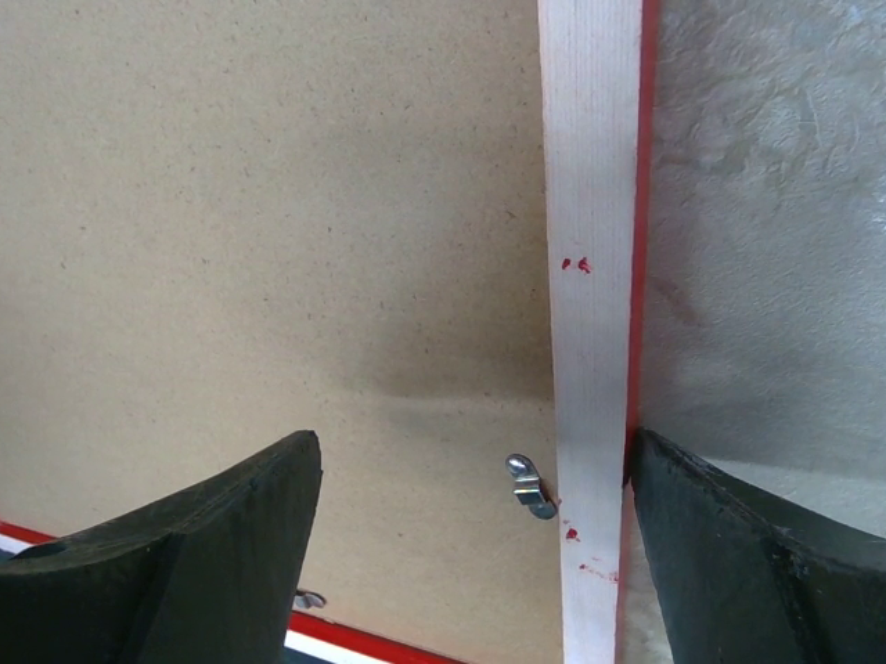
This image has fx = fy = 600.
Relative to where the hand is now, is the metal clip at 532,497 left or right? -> right
